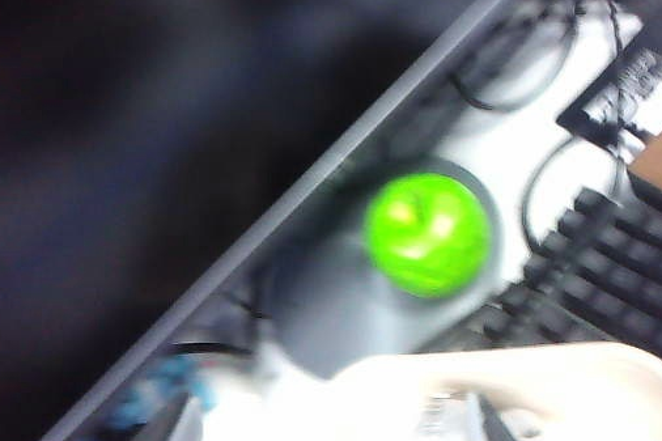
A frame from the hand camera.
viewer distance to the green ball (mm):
371
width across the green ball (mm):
85
